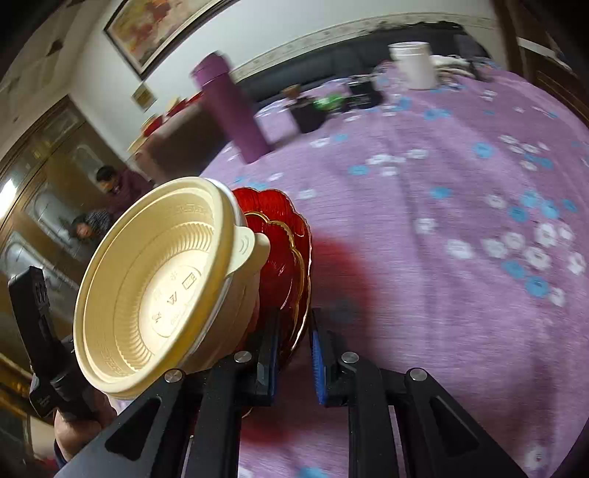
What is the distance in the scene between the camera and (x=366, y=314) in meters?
0.15

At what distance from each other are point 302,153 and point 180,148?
125.6 cm

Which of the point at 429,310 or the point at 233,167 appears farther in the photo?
the point at 233,167

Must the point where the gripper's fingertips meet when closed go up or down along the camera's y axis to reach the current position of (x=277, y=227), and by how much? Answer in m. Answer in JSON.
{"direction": "up", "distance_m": 0.053}

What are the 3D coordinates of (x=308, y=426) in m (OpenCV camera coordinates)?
(0.012, 0.115, 0.118)

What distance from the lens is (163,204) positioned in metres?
0.15

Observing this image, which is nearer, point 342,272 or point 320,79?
point 342,272

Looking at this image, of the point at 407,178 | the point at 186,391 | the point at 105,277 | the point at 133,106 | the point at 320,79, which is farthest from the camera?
the point at 133,106

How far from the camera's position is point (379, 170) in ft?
0.75

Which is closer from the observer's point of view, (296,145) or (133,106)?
(296,145)

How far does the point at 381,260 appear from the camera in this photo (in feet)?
0.56

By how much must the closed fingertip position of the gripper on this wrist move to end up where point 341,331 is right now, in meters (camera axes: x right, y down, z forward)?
(0.035, 0.019, 0.023)

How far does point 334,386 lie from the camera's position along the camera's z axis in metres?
0.07

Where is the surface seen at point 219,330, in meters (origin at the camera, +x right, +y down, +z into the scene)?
(-0.027, 0.030, 0.081)

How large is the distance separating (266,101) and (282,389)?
166.8 cm

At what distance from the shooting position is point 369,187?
22.2 cm

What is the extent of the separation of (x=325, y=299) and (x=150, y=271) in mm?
144

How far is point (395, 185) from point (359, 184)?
0.04 m

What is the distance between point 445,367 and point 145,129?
163.5 centimetres

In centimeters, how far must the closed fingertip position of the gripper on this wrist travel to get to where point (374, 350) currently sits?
6.1

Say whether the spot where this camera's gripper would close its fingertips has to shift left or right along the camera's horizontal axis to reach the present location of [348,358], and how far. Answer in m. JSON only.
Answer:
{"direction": "right", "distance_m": 0.021}

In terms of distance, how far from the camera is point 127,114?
178.8cm

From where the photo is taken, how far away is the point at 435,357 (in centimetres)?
11.0

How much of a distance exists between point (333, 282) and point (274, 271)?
0.07 m

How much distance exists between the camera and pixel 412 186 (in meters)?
0.20

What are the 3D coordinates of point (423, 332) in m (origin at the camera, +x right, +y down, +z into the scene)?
(0.087, 0.052, 0.124)

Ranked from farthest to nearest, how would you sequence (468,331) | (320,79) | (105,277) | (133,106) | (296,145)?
(133,106)
(320,79)
(296,145)
(105,277)
(468,331)
